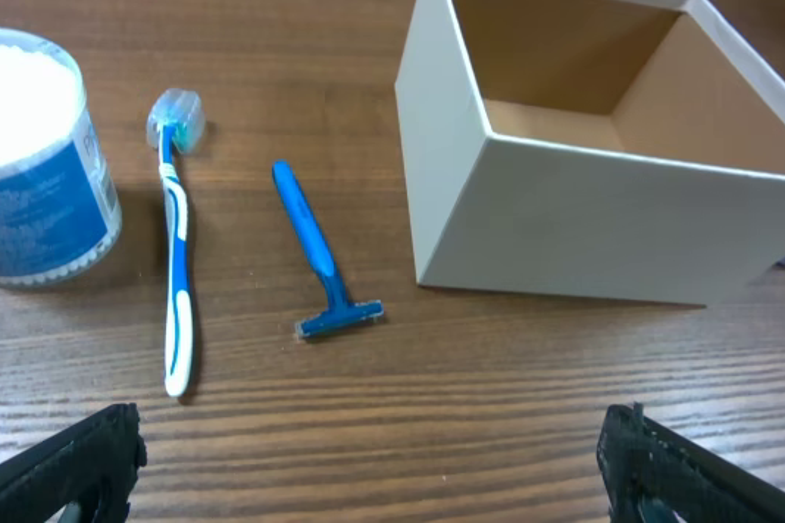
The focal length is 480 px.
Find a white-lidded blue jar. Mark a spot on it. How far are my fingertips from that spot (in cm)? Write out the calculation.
Where the fingertips would meet: at (369, 428), depth ≈ 9.5 cm
White-lidded blue jar: at (8, 185), depth ≈ 17.2 cm
Ahead = object depth - fingertip depth = 17.2 - 9.5 = 7.7 cm
Right of the fingertips ≈ -13.3 cm
Down from the fingertips ≈ -6.1 cm
Straight-line distance = sqrt(ahead^2 + right^2 + down^2) = sqrt(7.7^2 + (-13.3)^2 + (-6.1)^2) = 16.5 cm
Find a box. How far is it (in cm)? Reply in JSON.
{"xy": [625, 162], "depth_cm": 19.9}
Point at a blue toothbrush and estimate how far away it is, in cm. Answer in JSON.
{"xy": [177, 118], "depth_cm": 27.6}
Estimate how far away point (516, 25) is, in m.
0.34
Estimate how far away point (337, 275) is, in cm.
23.8
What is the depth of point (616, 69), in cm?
36.0
